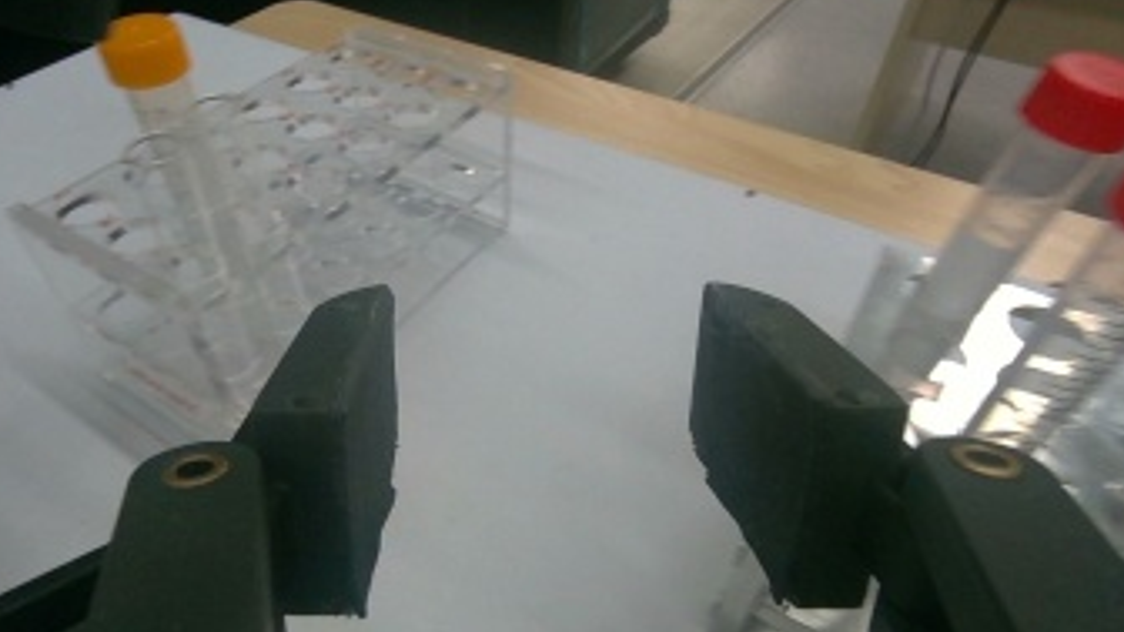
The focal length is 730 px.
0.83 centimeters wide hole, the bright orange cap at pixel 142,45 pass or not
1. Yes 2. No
2. No
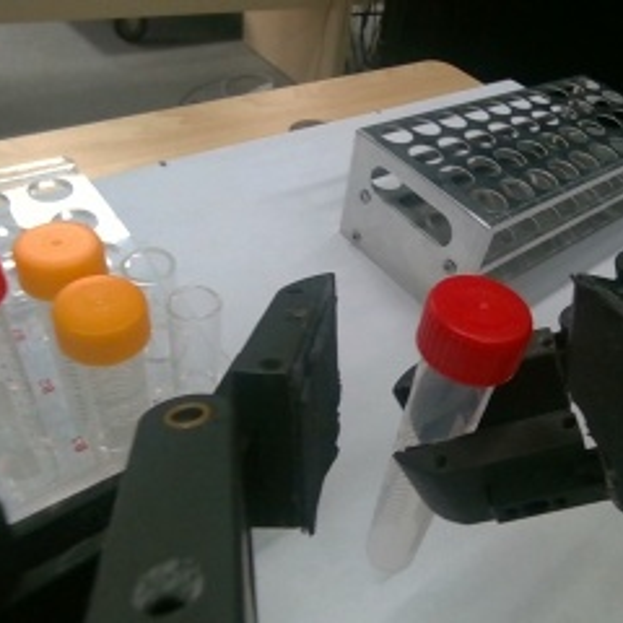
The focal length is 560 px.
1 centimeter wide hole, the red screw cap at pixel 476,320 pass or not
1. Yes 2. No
2. No
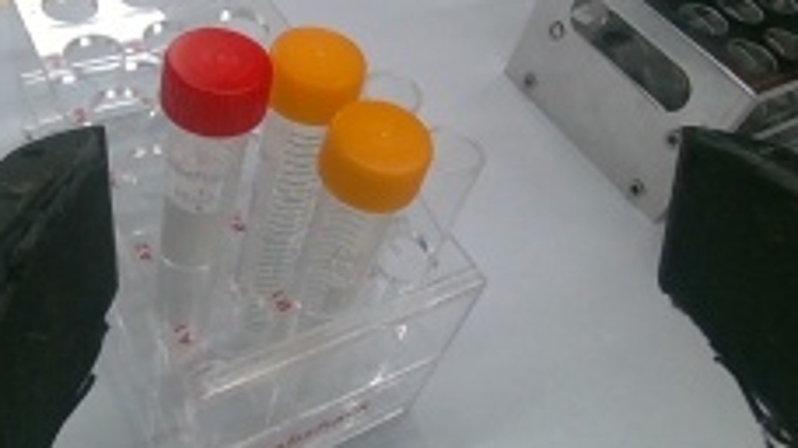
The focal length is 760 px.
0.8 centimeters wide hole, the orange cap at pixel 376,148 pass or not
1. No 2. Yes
1. No
